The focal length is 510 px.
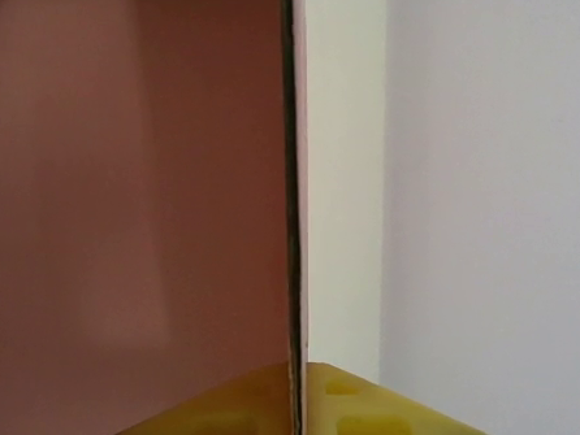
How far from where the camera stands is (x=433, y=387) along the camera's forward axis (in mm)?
610

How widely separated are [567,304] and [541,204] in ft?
0.355

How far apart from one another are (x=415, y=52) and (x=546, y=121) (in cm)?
13.6

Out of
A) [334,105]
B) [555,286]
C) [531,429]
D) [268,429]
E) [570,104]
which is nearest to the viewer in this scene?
[268,429]

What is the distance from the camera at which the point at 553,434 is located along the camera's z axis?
568 mm

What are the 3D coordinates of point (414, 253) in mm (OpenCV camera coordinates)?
(136, 39, 559)

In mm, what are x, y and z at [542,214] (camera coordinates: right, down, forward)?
(244, -3, 489)

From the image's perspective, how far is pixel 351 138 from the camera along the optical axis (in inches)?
16.75

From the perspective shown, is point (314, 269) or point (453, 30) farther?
point (453, 30)

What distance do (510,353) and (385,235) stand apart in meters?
0.184

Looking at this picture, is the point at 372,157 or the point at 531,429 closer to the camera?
the point at 372,157

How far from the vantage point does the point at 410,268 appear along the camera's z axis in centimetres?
56.7

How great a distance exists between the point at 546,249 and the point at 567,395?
16.7 cm

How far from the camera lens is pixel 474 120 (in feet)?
1.588

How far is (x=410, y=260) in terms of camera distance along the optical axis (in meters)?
0.563

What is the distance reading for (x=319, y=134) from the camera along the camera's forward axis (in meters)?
0.357

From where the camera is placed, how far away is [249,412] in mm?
75

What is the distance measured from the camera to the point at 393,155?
0.528m

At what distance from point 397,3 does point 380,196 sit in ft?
0.631

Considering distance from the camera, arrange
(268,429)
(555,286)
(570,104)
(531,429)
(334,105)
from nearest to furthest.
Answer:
1. (268,429)
2. (334,105)
3. (570,104)
4. (555,286)
5. (531,429)

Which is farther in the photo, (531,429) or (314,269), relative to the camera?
(531,429)

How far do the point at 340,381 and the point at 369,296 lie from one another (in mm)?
471

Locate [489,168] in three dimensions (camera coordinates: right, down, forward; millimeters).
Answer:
(195, -48, 494)
